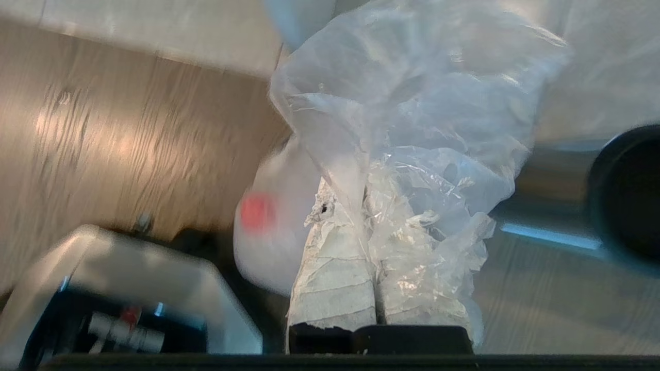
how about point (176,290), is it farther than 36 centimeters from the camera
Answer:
Yes.
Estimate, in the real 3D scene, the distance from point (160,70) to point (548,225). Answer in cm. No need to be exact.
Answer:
91 centimeters.
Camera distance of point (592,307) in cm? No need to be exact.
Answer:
76 centimeters.
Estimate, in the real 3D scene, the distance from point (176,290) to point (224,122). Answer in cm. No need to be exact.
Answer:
41 centimeters.
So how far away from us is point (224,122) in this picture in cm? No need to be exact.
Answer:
80 centimeters.
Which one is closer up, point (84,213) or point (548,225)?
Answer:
Point (548,225).
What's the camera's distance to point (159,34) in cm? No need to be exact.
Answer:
81 centimeters.
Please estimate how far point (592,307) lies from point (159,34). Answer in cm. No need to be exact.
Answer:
122 centimeters.
